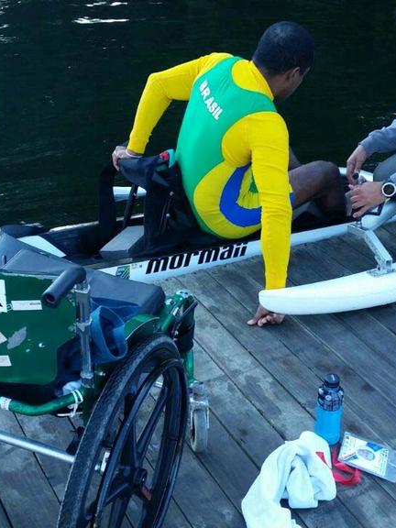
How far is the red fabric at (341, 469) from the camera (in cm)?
253.3
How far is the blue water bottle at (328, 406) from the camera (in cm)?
257.0
